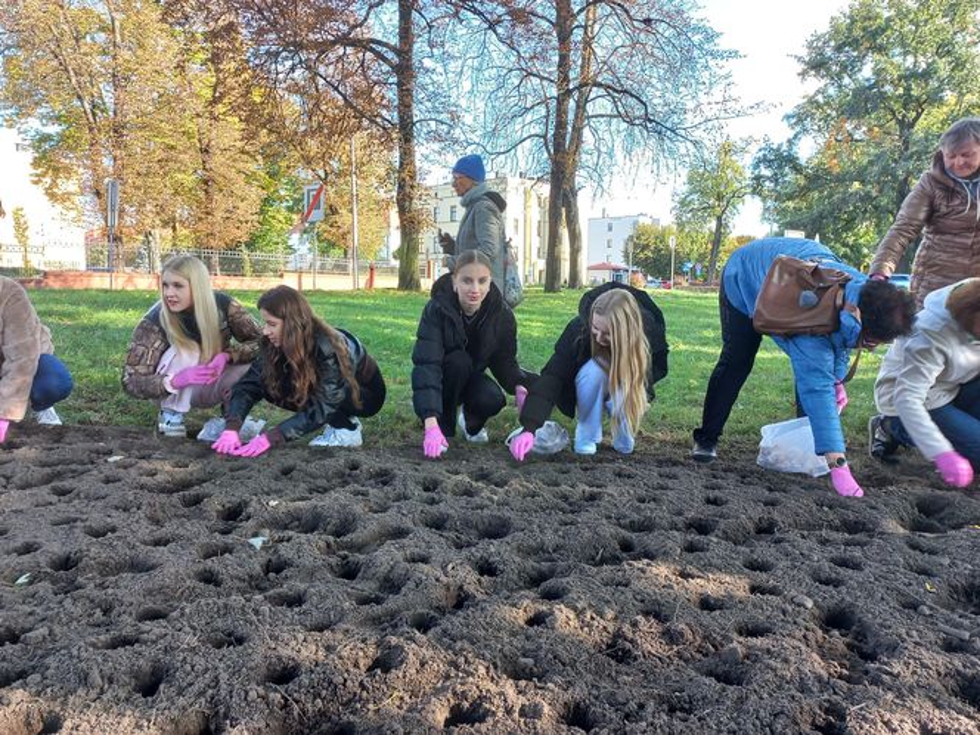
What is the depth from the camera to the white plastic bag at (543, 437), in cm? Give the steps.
Edges: (506, 446), (567, 432)
Actual size across the line of sight ≈ 36.0 cm
Size in pixels = √((567 - 506)² + (446 - 432)²) = 63 px
Focal length ≈ 700 px
Depth = focal length · actual size / size in pixels = 700 · 36.0 / 63 = 400.0 cm
